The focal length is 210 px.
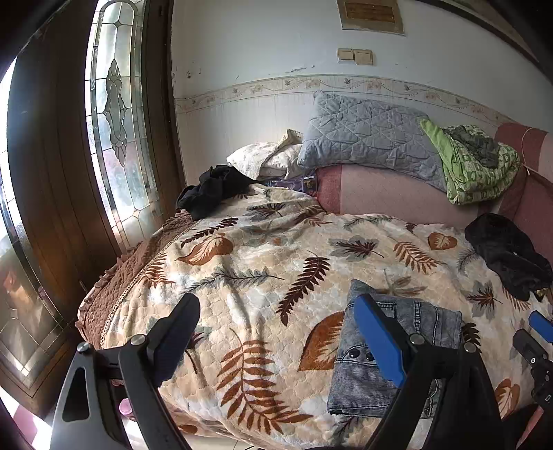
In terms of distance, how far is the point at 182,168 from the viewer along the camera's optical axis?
122.3cm

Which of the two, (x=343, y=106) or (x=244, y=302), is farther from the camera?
(x=343, y=106)

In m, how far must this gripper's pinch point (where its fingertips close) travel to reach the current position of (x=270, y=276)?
0.338

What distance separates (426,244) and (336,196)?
38.3 centimetres

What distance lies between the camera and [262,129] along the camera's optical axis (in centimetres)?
103.2

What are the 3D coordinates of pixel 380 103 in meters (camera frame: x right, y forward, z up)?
(0.460, 0.713, 0.590)

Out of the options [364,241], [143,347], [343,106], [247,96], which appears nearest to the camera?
[143,347]

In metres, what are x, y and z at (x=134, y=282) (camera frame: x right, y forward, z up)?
(-0.345, 0.430, -0.108)

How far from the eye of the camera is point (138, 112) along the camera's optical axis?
2.631 ft

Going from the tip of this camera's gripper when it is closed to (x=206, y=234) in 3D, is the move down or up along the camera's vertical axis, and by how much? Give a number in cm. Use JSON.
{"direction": "up", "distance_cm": 4.6}

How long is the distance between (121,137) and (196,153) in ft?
1.737

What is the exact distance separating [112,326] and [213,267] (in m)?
0.281

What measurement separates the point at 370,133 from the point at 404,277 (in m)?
0.546

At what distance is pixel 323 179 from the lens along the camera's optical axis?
2.622ft

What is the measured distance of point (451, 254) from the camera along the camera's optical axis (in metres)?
0.478

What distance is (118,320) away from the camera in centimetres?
34.0

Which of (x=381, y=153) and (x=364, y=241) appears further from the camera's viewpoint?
(x=381, y=153)

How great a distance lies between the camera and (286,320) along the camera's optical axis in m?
0.361

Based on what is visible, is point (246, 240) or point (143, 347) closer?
point (143, 347)

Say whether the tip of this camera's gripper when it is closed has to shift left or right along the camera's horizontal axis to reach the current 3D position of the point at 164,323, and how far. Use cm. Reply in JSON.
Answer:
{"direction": "left", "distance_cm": 5.0}

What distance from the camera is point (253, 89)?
3.057 ft

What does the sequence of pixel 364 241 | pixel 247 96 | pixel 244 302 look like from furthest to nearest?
1. pixel 247 96
2. pixel 364 241
3. pixel 244 302

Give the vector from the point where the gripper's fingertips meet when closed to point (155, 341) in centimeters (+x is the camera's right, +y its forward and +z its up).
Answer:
(-4.9, -6.1, -0.7)

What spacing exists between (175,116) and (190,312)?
1.338 m

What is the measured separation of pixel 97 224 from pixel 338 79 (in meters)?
1.319

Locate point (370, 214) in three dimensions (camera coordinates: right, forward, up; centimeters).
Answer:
(35.3, 73.0, 8.6)

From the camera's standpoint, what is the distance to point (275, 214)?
715 mm
